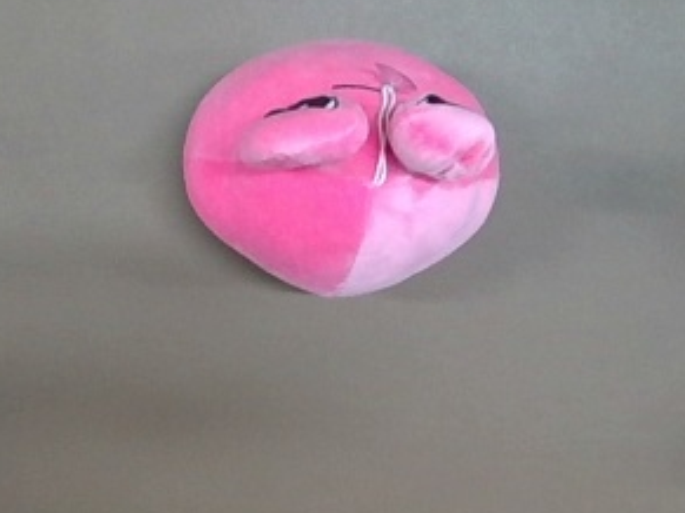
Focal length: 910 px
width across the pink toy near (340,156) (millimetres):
178
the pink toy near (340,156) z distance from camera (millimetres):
454
